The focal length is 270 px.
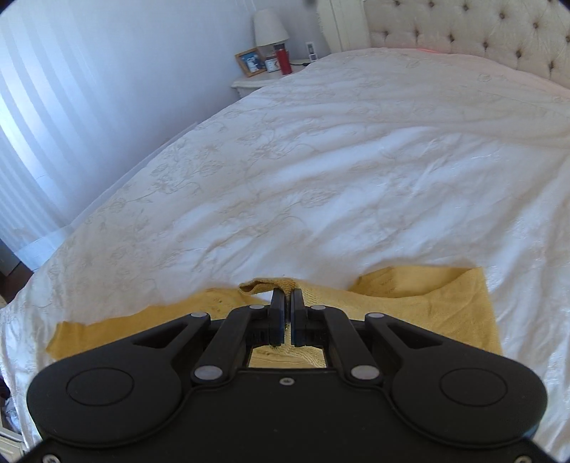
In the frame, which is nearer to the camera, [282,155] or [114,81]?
[282,155]

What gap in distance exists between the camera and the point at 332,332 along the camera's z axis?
7.9cm

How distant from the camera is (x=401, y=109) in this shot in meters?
0.57

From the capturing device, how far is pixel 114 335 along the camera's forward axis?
0.39 m

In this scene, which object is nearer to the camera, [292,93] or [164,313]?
[164,313]

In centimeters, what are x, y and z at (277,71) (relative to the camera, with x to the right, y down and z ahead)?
(-6.6, -93.7, 132.1)

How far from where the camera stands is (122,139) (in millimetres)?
1147

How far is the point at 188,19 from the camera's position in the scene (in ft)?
3.50

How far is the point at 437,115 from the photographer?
0.52 metres

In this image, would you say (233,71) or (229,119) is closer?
(229,119)

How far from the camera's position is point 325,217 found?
1.434ft

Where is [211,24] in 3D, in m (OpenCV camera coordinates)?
(-0.464, -1.252, 1.170)

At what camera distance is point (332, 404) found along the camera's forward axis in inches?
1.85

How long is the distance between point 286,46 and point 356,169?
1360mm

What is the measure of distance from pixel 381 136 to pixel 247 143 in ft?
1.07

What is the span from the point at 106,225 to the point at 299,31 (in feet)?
4.94

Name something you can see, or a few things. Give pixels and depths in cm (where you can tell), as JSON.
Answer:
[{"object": "yellow sweater", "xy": [427, 303], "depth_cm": 29.7}, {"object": "lamp", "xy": [269, 26], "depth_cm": 119.7}, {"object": "nightstand", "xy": [256, 83]}, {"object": "red bottle", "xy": [283, 60], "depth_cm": 117.1}]

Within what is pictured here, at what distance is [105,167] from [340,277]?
4.464 feet
